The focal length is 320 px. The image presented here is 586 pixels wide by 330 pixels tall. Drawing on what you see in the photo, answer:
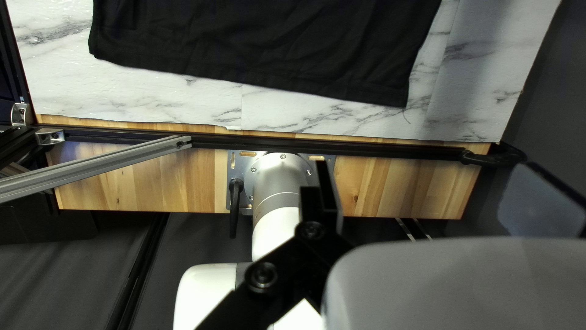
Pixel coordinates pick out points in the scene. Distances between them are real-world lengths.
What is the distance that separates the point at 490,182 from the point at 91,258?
0.74m

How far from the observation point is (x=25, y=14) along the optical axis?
1.391 ft

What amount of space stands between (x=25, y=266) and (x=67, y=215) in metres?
0.10

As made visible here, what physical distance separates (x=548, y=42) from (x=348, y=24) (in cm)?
32.6

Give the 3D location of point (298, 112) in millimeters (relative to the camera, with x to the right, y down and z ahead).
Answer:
(24, -87, 519)

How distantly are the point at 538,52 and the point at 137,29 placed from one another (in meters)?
0.61

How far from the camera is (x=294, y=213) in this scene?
39.7cm

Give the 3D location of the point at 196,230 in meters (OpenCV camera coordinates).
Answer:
(-0.162, 0.118, 0.598)

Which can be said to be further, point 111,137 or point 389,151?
point 389,151

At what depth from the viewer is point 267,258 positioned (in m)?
0.10

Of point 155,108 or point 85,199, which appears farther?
point 85,199

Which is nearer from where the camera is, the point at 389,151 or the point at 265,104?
the point at 265,104

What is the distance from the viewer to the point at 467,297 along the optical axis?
0.07 metres

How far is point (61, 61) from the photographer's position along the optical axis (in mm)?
454

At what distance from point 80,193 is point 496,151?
2.436ft

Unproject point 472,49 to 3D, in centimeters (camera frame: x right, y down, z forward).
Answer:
(29.2, -18.2, 49.7)

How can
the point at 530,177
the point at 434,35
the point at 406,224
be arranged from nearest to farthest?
the point at 530,177
the point at 434,35
the point at 406,224

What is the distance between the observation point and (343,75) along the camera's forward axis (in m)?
0.49

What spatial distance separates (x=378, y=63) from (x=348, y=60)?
4.7cm

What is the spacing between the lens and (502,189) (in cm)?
59.4

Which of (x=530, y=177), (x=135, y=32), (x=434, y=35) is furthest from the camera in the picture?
(x=434, y=35)

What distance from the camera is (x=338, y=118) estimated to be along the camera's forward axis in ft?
1.74

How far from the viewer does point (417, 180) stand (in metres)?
0.61
